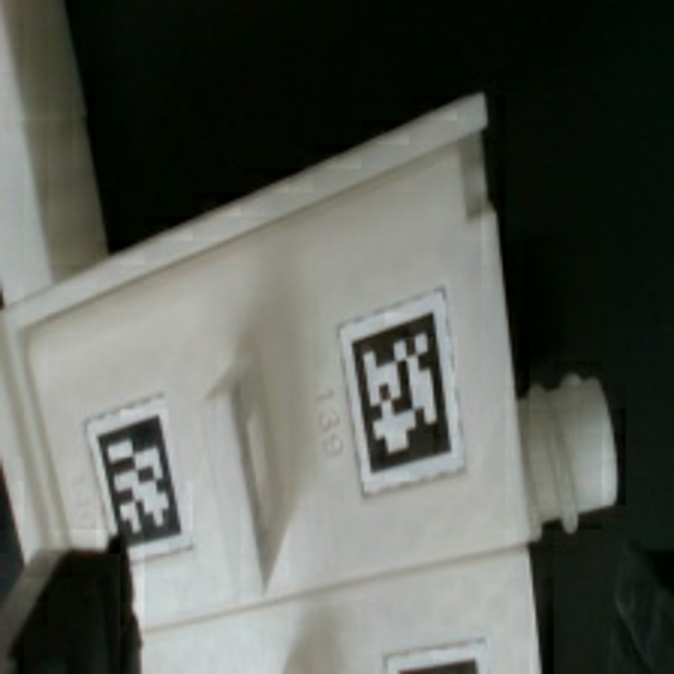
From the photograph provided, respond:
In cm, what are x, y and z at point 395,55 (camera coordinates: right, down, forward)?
(1.8, -5.1, 15.6)

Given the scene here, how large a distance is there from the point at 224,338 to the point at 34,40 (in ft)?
0.325

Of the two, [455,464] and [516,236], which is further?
[516,236]

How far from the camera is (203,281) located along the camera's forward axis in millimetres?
120

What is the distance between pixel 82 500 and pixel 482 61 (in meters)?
0.142

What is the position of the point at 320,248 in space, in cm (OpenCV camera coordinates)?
(-0.5, -1.1, 11.3)

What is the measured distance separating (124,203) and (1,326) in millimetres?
60

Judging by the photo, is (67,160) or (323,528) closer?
(323,528)

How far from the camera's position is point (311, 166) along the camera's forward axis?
167mm

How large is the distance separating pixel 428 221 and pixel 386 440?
1.25 inches

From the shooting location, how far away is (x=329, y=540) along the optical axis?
12.3 centimetres

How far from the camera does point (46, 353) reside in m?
0.131

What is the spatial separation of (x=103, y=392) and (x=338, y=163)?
74 mm

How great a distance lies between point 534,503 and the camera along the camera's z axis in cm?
12.9

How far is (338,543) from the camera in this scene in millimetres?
123

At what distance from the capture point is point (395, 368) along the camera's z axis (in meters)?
0.113

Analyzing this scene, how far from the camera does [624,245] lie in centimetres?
15.2

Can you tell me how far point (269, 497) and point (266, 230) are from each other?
37 millimetres

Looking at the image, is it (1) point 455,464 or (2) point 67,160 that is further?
(2) point 67,160

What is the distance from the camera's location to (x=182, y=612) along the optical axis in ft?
0.445

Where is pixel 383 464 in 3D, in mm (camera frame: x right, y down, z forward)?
(10, 19, 118)
